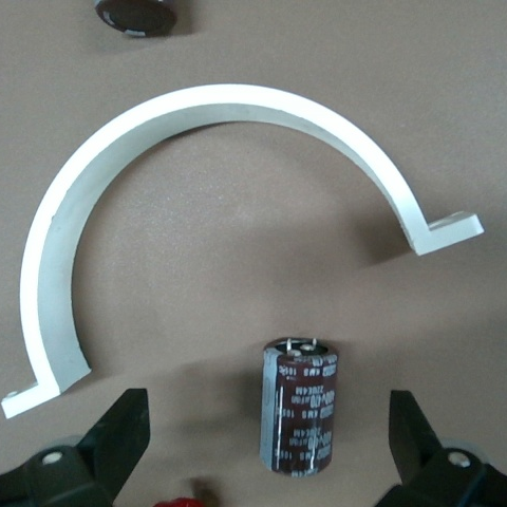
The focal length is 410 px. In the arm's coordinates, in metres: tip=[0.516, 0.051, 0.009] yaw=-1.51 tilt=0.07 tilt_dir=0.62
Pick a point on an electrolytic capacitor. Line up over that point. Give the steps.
Electrolytic capacitor: at (299, 408)
Where the gripper would land: (269, 412)
Error right in the image ≈ 0.012 m
Error up in the image ≈ 0.007 m
Image right, in the arm's axes = (cos(yaw), sin(yaw)) = (cos(-1.51), sin(-1.51)) = (0.061, -0.998)
Image up, in the arm's axes = (-sin(yaw), cos(yaw)) = (0.998, 0.061)
Move = error right * image right + error up * image up = 0.012 * (0.061, -0.998) + 0.007 * (0.998, 0.061) = (0.008, -0.012) m
Goal = tip + move = (0.516, 0.051) + (0.008, -0.012) = (0.524, 0.039) m
Length of the move = sqrt(0.008^2 + (-0.012)^2) = 0.014 m
Lined up before the move (within 0.02 m)? 0.014 < 0.02, so yes
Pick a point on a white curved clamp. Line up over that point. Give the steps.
White curved clamp: at (217, 105)
Where the gripper would land: (269, 412)
Error right in the image ≈ -0.016 m
Error up in the image ≈ 0.120 m
Image right, in the arm's axes = (cos(yaw), sin(yaw)) = (cos(-1.51), sin(-1.51)) = (0.061, -0.998)
Image up, in the arm's axes = (-sin(yaw), cos(yaw)) = (0.998, 0.061)
Move = error right * image right + error up * image up = -0.016 * (0.061, -0.998) + 0.120 * (0.998, 0.061) = (0.119, 0.023) m
Goal = tip + move = (0.516, 0.051) + (0.119, 0.023) = (0.635, 0.074) m
Length of the move = sqrt(0.119^2 + 0.023^2) = 0.121 m
Lined up before the move (within 0.02 m)? 0.121 >= 0.02, so no
